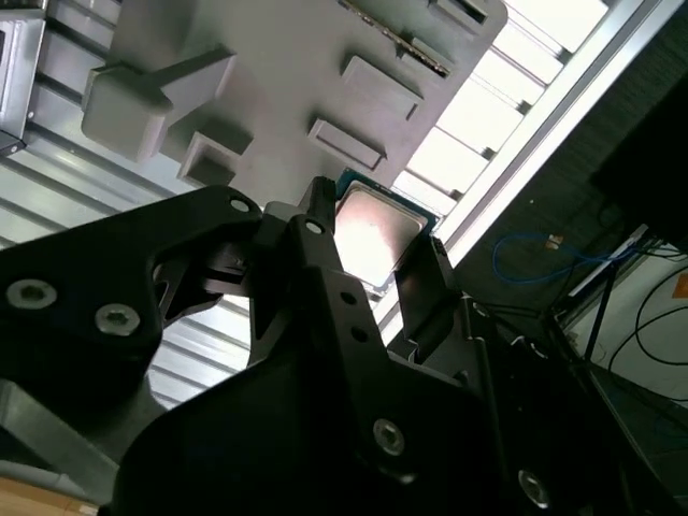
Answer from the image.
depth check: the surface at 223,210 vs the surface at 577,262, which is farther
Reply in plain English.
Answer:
My answer is the surface at 577,262.
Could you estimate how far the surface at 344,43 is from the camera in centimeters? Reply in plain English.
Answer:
Roughly 27.9 cm.
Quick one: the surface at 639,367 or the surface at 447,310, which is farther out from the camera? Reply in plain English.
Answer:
I think the surface at 639,367.
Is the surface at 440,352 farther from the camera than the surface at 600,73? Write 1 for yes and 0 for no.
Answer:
0
